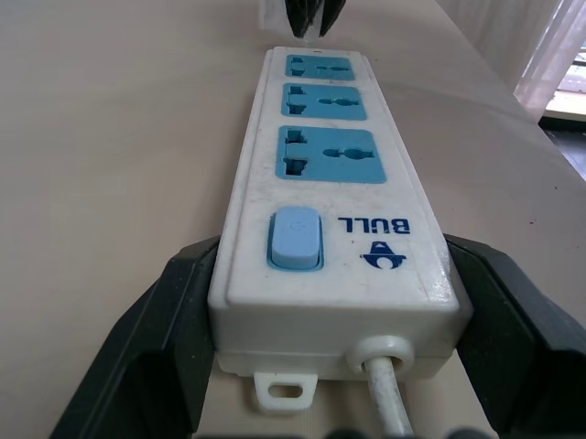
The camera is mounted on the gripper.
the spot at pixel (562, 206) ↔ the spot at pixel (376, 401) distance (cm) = 14.0
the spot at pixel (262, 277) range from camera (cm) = 7.5
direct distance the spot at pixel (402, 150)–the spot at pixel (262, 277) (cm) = 7.1
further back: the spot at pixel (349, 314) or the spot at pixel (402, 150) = spot at pixel (402, 150)
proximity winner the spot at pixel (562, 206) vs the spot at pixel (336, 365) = spot at pixel (336, 365)
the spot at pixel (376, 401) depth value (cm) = 7.4
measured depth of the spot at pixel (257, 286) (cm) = 7.3
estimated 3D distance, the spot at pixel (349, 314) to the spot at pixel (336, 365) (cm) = 1.9
